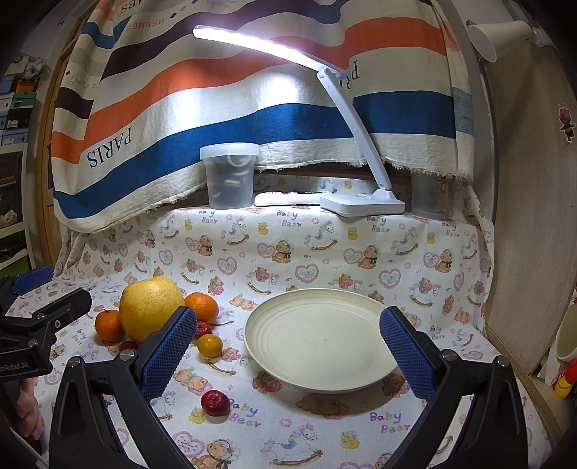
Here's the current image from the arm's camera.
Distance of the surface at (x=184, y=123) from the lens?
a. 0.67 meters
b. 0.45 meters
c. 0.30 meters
c

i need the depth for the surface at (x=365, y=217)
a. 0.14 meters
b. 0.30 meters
b

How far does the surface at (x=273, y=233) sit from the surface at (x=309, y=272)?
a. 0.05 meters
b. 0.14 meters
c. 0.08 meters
c

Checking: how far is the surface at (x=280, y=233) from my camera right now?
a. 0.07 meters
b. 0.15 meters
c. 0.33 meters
c

